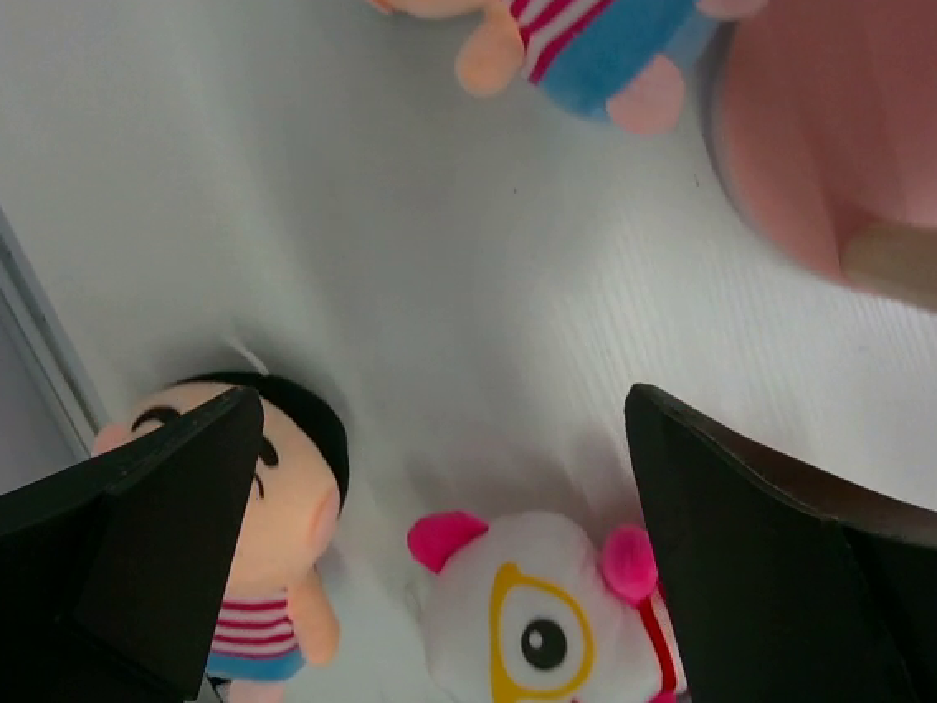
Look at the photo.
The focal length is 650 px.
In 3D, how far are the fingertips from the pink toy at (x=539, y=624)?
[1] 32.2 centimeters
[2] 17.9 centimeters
[2]
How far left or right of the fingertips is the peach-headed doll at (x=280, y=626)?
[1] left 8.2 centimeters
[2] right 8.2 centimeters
[1]
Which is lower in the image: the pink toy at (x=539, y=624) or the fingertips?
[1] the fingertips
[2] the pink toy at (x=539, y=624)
[2]
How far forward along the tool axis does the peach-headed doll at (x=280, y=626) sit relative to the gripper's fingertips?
1.0 centimeters
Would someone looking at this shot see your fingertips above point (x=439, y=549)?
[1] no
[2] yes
[2]
